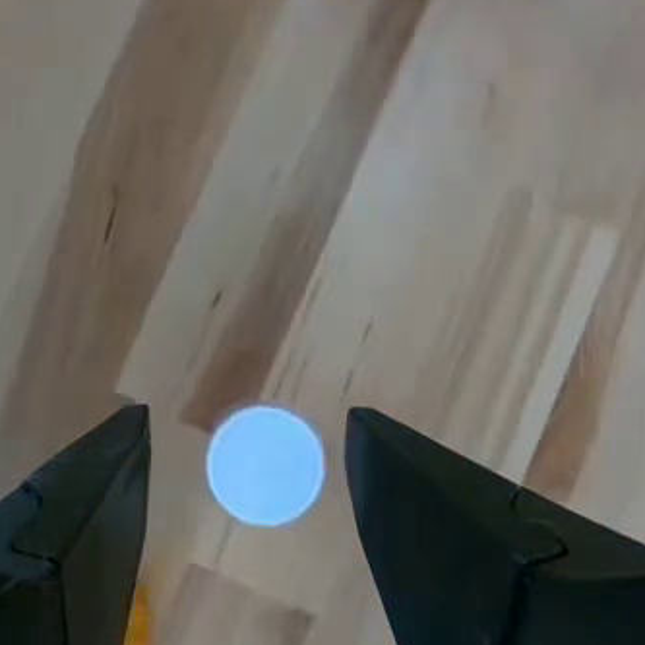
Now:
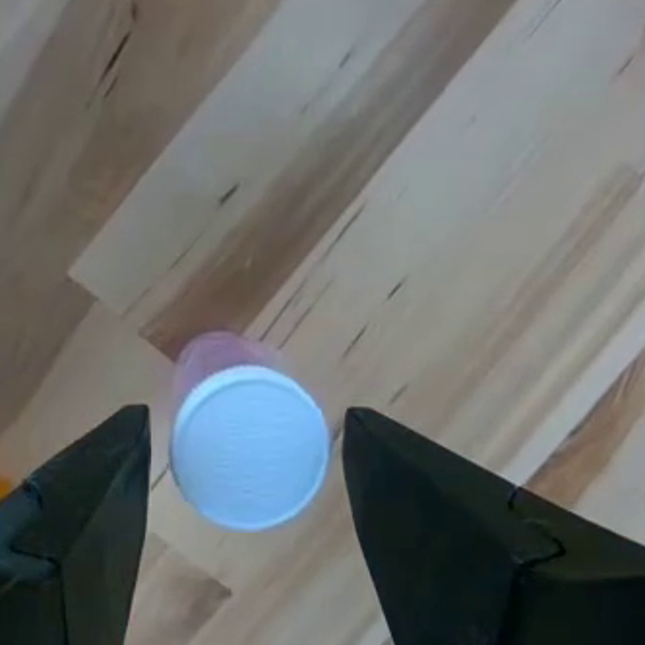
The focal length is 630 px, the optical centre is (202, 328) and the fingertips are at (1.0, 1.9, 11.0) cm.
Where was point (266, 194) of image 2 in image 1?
[245, 290]
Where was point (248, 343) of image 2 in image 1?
[263, 405]
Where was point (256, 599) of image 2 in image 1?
[335, 616]
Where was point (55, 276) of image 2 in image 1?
[106, 394]
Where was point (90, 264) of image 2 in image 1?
[129, 379]
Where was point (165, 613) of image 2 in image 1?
out of view
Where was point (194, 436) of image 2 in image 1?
[224, 463]
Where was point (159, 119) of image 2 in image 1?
[152, 259]
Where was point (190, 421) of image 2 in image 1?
[218, 453]
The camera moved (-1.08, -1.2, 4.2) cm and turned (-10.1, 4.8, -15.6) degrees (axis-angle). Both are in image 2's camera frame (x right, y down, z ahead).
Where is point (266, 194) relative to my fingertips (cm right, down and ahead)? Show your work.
Match in image 1: (245, 290)
Lens distortion: small
Without the rotation = (245, 290) rotated by (10.1, -4.8, 15.6) degrees = (217, 184)
Parallax in x = 217 - 266 = -49 px
Pixels from centre = 217 - 202 = 15 px
Depth = (focal length · move right - pixels from centre · move ahead) / parallax = (630 · (-1.08) - 15 · 4.2) / (-49) = (-680.4 - 63) / (-49) = -743.4 / (-49) = 15.2 cm
Right of the camera = (x - centre x) · depth / focal length = (266 - 202) · 15.2 / 630 = 1.5 cm
Down from the camera = (y - centre y) · depth / focal length = (194 - 328) · 15.2 / 630 = -3.2 cm
From the fingertips = (right, down, depth) - fingertips = (1.5, -3.2, 15.2) - (1.0, 1.9, 11.0) = (0.5, -5.1, 4.2) cm
Would closing now pinch that exact spot? no
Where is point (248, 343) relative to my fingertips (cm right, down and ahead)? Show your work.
Match in image 1: (263, 405)
Lens distortion: small
Without the rotation = (263, 405) rotated by (10.1, -4.8, 15.6) degrees = (203, 301)
Parallax in x = 203 - 248 = -45 px
Pixels from centre = 203 - 202 = 1 px
Depth = (focal length · move right - pixels from centre · move ahead) / parallax = (630 · (-1.08) - 1 · 4.2) / (-45) = (-680.4 - 4.2) / (-45) = -684.6 / (-45) = 15.2 cm
Right of the camera = (x - centre x) · depth / focal length = (248 - 202) · 15.2 / 630 = 1.1 cm
Down from the camera = (y - centre y) · depth / focal length = (343 - 328) · 15.2 / 630 = 0.4 cm
From the fingertips = (right, down, depth) - fingertips = (1.1, 0.4, 15.2) - (1.0, 1.9, 11.0) = (0.1, -1.5, 4.2) cm
Would closing now pinch that exact spot? no
